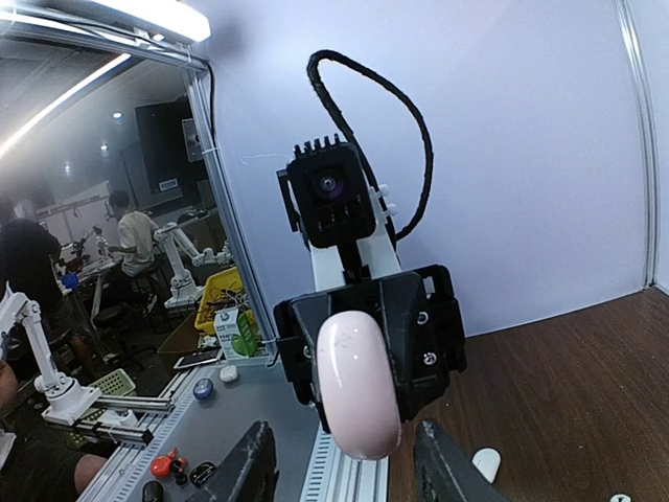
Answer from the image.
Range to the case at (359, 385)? 9.2 cm
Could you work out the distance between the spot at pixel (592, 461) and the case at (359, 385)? 49.5 cm
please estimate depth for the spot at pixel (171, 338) 169.2 cm
